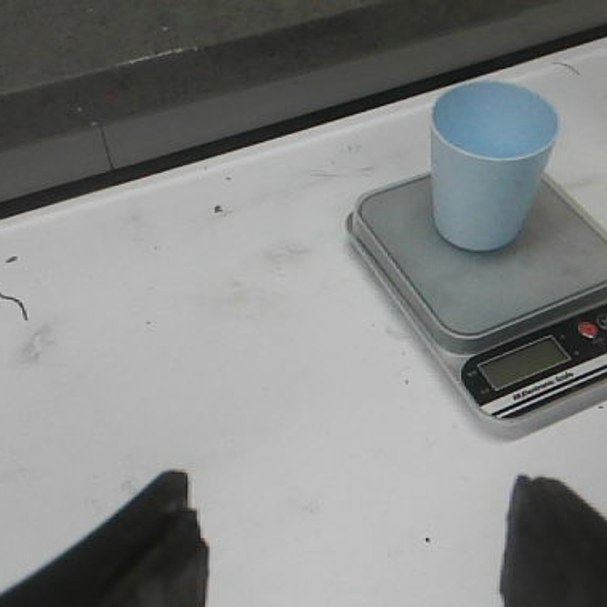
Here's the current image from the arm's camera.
<question>Given the scale at (538, 324), is the cup down or up from it in the picture?</question>
<answer>Up.</answer>
<question>Is the cup too wide for fingers limited to a 160 millimeters opening?</question>
<answer>Nope.</answer>
